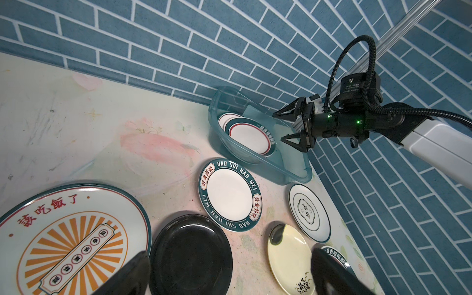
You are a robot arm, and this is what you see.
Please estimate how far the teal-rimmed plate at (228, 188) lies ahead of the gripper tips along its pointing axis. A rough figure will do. 29 cm.
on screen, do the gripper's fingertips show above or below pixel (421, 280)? Above.
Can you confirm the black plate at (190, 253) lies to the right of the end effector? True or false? False.
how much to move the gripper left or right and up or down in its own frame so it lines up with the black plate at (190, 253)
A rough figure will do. Left: 7 cm, down: 19 cm.
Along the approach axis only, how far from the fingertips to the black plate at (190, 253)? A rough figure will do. 14 cm.
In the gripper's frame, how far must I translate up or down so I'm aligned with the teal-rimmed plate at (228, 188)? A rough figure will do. Down: 16 cm.
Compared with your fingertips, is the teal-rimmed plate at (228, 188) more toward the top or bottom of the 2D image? Top.
